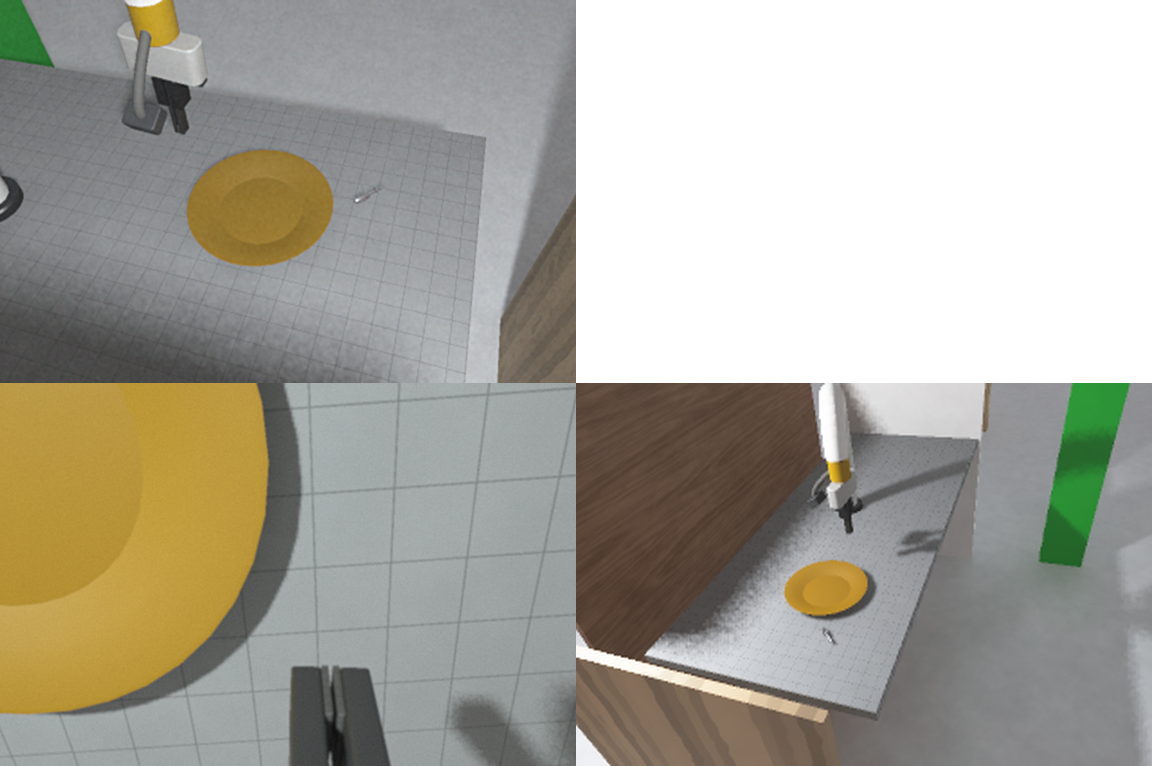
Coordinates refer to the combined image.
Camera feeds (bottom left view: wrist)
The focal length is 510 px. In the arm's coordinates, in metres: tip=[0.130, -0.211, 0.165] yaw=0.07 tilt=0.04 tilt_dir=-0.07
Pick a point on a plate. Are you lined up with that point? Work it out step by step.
Plate: at (45, 485)
Going straight down, the gripper lands at: (298, 513)
Gap right in the image ≈ -0.099 m
Gap up in the image ≈ 0.012 m
Image right, in the arm's axes = (cos(yaw), sin(yaw)) = (cos(0.07), sin(0.07)) = (0.998, 0.070)
Image up, in the arm's axes = (-sin(yaw), cos(yaw)) = (-0.070, 0.998)
Move = gap right × image right + gap up × image up = -0.099 × (0.998, 0.070) + 0.012 × (-0.070, 0.998) = (-0.100, 0.005) m
New position = tip + move = (0.130, -0.211) + (-0.100, 0.005) = (0.030, -0.206) m
Distance to move = √((-0.100)² + 0.005²) = 0.100 m
Lined up (within 0.02 m)? 0.100 ≥ 0.02, so no
